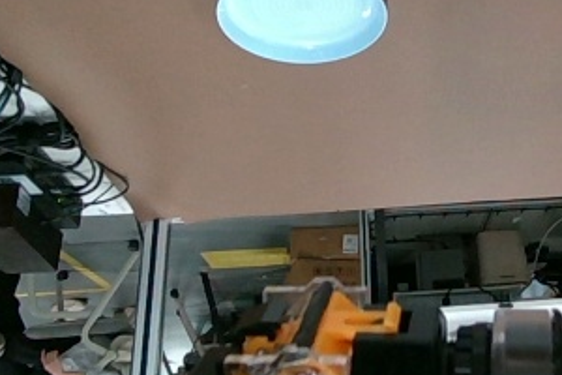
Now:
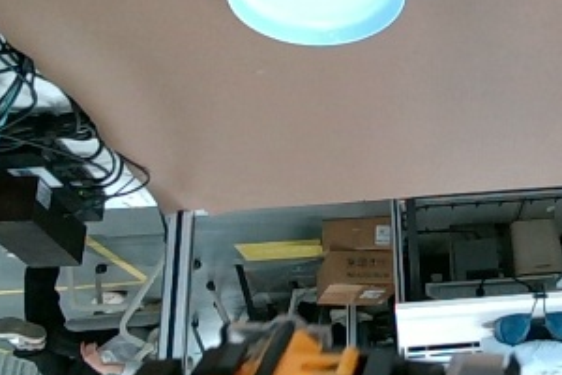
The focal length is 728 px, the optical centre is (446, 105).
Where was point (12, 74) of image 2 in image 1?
[0, 84]
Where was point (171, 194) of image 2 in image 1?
[149, 202]
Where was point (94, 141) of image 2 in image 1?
[76, 150]
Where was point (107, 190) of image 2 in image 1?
[85, 198]
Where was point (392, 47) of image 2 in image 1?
[372, 66]
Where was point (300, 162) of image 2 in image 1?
[277, 172]
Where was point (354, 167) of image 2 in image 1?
[330, 179]
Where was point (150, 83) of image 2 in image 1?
[136, 95]
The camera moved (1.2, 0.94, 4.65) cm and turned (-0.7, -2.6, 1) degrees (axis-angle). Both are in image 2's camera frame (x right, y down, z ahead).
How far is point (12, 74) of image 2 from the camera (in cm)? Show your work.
Same point in image 1: (0, 84)
Lens distortion: small
With the camera's turn undone = (0, 84) rotated by (0.7, 2.6, -1) degrees = (44, 83)
Disparity in x = 44 - 12 = 32 px
Pixels from centre = 44 - 446 = -402 px
Depth = (focal length * move right - pixels from centre * move ahead) / disparity = (728 * 1.2 - (-402) * 4.65) / 32 = (873.6 - (-1869.3)) / 32 = 2742.9 / 32 = 85.7 cm
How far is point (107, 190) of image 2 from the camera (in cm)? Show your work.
Same point in image 1: (85, 198)
Lens distortion: small
With the camera's turn undone = (85, 198) rotated by (0.7, 2.6, -1) degrees = (127, 193)
Disparity in x = 127 - 107 = 20 px
Pixels from centre = 127 - 446 = -319 px
Depth = (focal length * move right - pixels from centre * move ahead) / disparity = (728 * 1.2 - (-319) * 4.65) / 20 = (873.6 - (-1483.35)) / 20 = 2356.95 / 20 = 117.8 cm
